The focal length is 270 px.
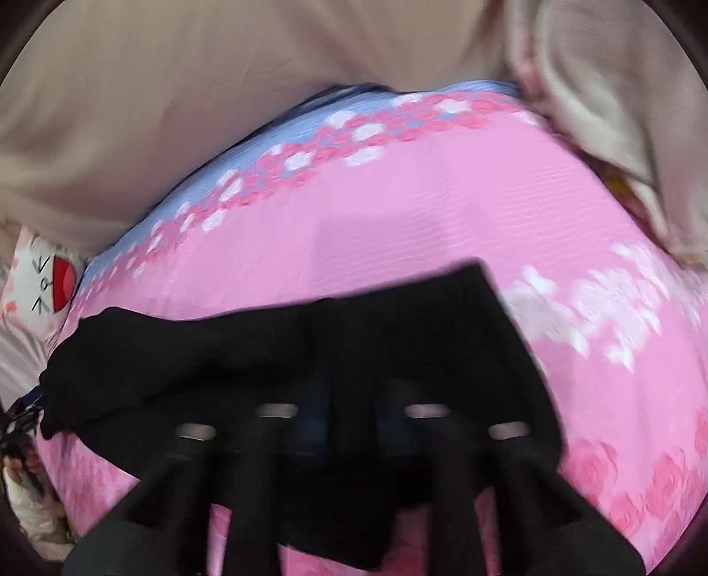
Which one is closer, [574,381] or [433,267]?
[574,381]

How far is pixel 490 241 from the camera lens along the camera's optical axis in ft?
0.47

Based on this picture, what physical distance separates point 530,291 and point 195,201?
0.44m

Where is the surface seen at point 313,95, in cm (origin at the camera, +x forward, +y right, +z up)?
(33.6, -5.9, 29.2)

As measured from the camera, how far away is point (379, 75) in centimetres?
26.0

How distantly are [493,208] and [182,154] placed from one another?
0.45 meters

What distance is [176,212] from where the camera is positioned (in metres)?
0.38

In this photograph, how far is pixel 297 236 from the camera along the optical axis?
0.21m

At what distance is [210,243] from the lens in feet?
0.88

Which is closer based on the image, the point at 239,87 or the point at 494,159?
the point at 494,159

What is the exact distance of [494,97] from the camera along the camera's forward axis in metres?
0.24

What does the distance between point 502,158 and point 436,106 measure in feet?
0.41

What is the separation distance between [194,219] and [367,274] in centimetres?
29.7

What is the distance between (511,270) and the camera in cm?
13.0

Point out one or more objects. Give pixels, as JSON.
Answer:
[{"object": "pants", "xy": [309, 354]}]

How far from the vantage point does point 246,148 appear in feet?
1.23

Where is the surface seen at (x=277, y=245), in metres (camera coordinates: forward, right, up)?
(0.215, -0.061, 0.036)

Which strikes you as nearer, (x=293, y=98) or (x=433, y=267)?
(x=433, y=267)
